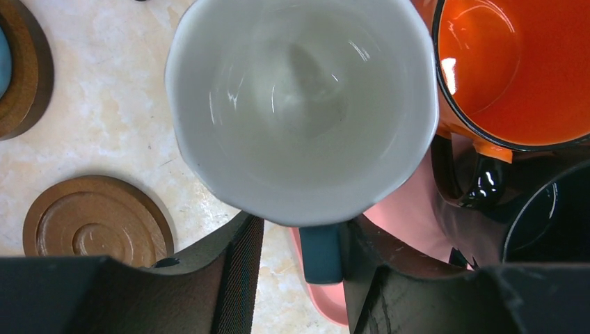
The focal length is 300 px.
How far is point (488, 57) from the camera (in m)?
0.181
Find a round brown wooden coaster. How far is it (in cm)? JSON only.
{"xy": [25, 99], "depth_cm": 20.0}
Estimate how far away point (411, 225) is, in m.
0.213
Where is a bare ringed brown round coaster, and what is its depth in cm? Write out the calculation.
Pixel: (92, 217)
Endpoints: (28, 211), (168, 226)
Apparent size = √((168 - 28)² + (226 - 211)²) = 141 px
Real size ≈ 10.2 cm
Distance = focal length · real size / apparent size = 300 · 10.2 / 141 = 21.7 cm
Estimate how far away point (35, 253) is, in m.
0.222
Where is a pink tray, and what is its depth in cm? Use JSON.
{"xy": [402, 215], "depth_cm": 21.2}
